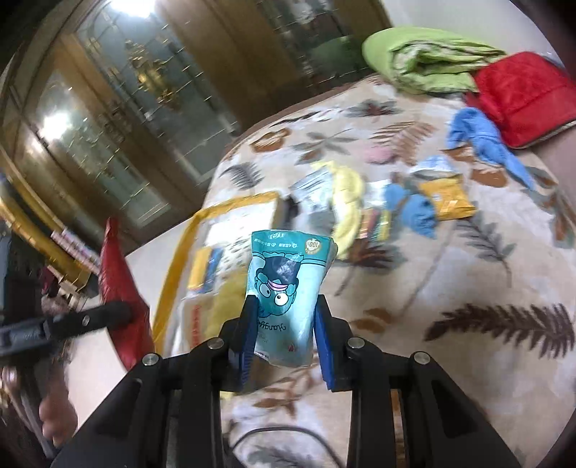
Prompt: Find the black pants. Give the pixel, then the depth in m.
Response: No black pants in view, so I can't say.

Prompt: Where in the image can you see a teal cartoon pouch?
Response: x=288, y=288

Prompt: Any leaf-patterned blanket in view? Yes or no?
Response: yes

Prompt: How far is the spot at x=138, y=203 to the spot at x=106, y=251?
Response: 1.696 m

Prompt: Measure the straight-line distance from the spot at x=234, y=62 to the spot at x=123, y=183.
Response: 1.178 m

